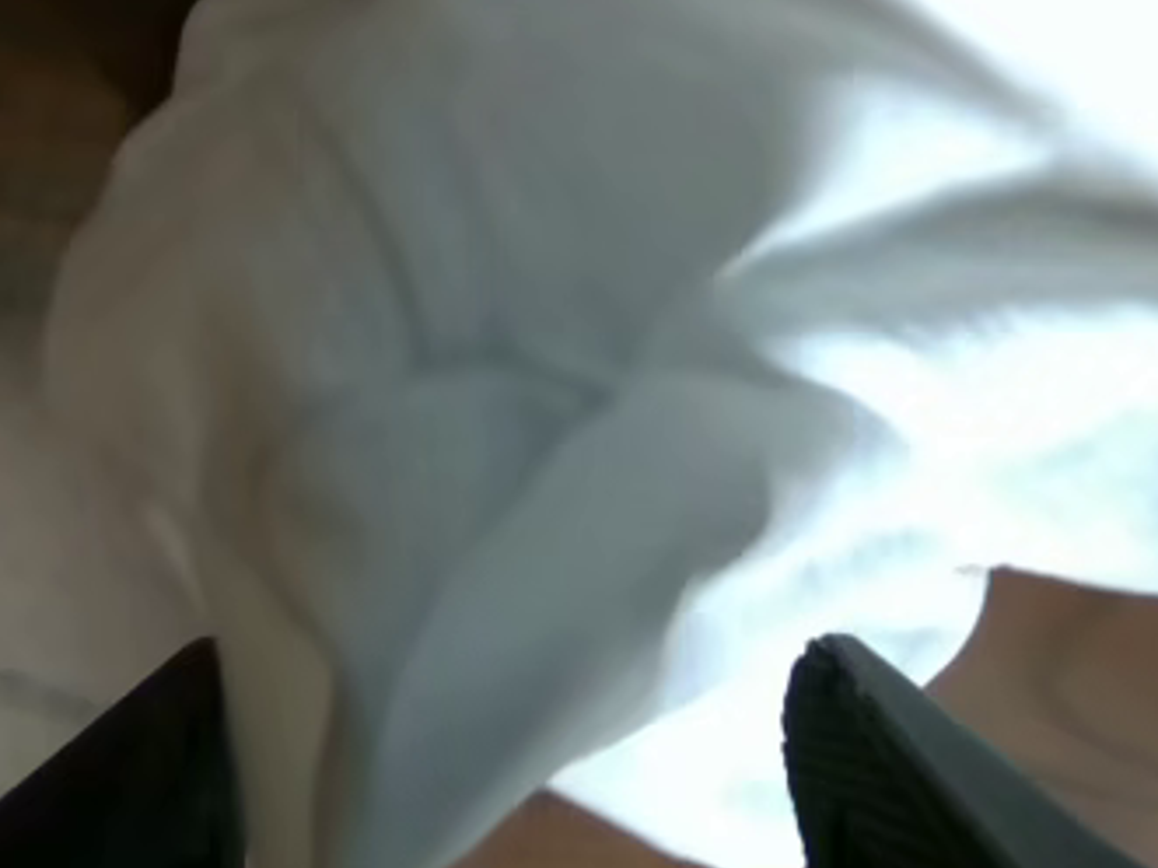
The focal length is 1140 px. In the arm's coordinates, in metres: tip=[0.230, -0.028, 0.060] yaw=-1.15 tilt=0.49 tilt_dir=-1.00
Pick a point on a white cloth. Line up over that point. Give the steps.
White cloth: at (879, 166)
Going straight down, the gripper lands at: (268, 357)
Gap right in the picture: about 0.095 m
Gap up in the picture: about 0.019 m
Picture right, in the arm's axes = (cos(yaw), sin(yaw)) = (cos(-1.15), sin(-1.15)) = (0.408, -0.913)
Picture up, in the arm's axes = (-sin(yaw), cos(yaw)) = (0.913, 0.408)
Move = gap right * picture right + gap up * picture up = 0.095 * (0.408, -0.913) + 0.019 * (0.913, 0.408) = (0.056, -0.079) m
Goal = tip + move = (0.230, -0.028) + (0.056, -0.079) = (0.286, -0.107) m
Length of the move = sqrt(0.056^2 + (-0.079)^2) = 0.097 m
Lined up to begin with (within 0.02 m)? 0.097 >= 0.02, so no
